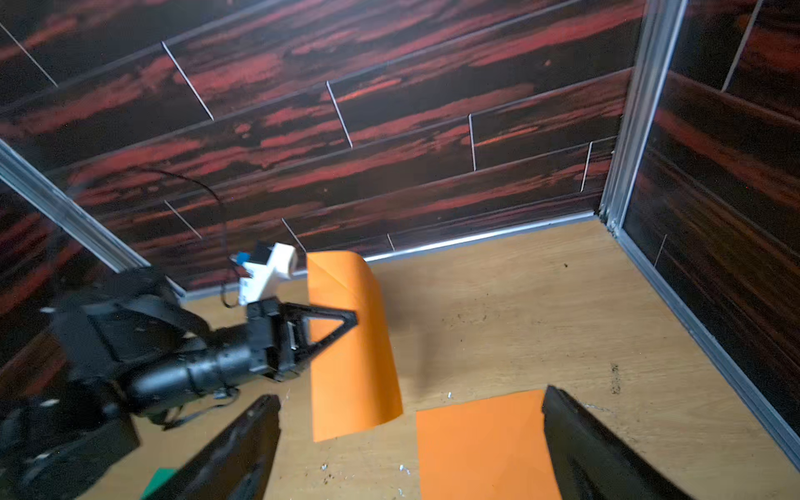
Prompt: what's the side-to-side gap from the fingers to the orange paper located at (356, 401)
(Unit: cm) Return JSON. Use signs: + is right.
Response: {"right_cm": -5.1}

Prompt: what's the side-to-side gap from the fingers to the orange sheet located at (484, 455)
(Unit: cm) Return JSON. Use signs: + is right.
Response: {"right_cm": 10.4}

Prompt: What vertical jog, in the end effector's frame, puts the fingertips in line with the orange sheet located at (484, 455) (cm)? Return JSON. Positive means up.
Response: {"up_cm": -30.7}

